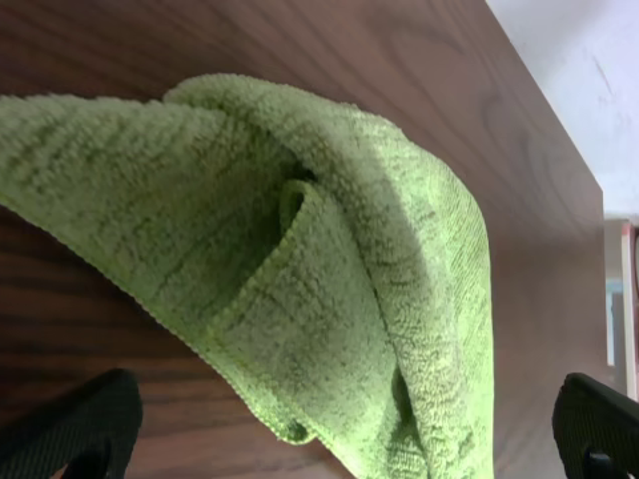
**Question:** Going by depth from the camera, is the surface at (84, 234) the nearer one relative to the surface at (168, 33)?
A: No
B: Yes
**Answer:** B

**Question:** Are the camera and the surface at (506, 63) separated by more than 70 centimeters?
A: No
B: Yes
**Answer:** A

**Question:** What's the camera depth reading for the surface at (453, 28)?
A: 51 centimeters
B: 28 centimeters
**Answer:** B

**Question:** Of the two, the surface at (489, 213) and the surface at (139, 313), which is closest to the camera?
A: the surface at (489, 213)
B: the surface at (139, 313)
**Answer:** B

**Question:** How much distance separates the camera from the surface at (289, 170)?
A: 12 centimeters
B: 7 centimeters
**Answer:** A

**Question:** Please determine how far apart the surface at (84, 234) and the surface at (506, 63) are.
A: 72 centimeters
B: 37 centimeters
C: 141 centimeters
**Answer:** B

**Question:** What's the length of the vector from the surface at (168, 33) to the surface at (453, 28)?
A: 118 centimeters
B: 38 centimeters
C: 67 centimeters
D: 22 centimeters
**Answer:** D

